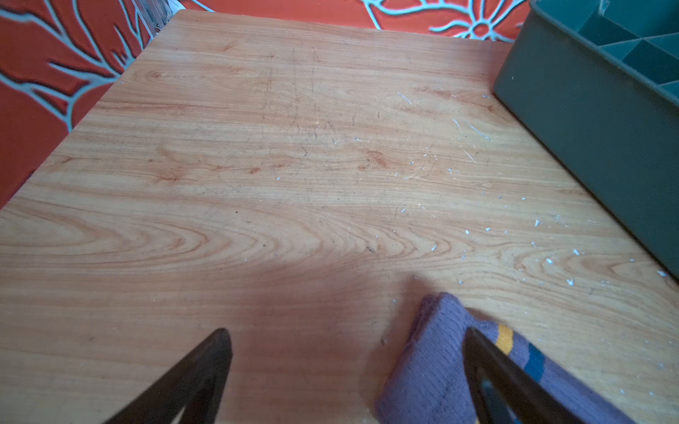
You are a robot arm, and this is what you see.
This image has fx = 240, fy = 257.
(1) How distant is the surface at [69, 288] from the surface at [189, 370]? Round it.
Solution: 16 cm
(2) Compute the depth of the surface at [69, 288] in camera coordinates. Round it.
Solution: 16 cm
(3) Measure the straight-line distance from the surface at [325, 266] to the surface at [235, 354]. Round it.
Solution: 7 cm
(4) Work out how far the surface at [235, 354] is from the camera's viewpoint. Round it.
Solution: 14 cm
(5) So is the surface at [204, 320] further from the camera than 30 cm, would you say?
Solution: no
